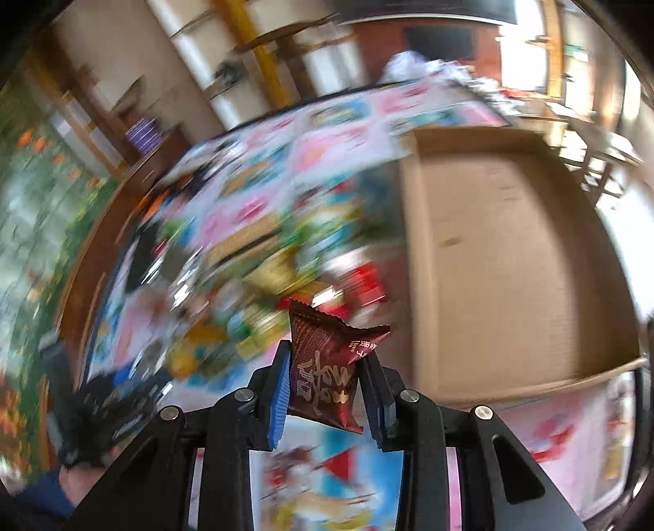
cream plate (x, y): not in frame
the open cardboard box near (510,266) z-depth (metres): 0.176
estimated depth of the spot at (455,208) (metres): 0.224
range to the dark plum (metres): no dark plum visible
